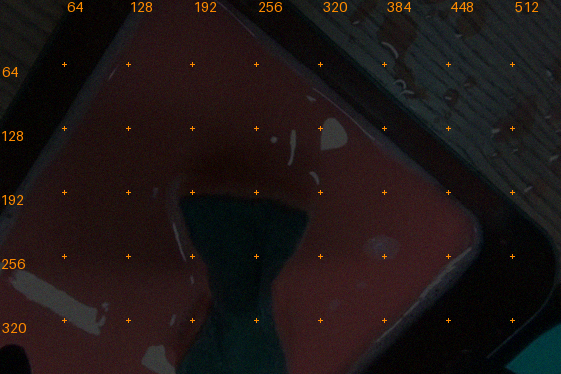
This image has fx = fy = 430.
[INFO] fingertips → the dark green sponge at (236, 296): 7.2 cm
